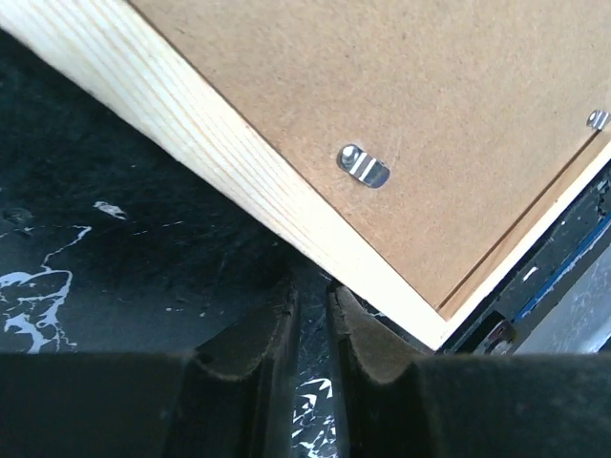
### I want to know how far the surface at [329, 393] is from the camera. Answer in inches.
8.5 inches

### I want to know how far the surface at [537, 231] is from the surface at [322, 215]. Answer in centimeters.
14.1 centimeters

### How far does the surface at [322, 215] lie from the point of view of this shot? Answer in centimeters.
12.2 centimeters

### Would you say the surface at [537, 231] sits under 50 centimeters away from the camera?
Yes

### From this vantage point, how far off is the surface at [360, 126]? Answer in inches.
4.6 inches

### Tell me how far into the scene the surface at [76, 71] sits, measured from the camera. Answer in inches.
2.9 inches

